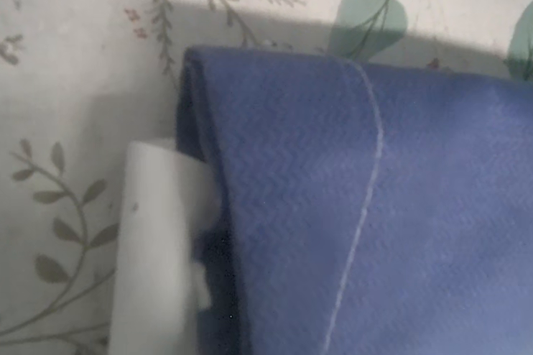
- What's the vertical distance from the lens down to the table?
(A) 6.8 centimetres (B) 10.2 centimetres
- B
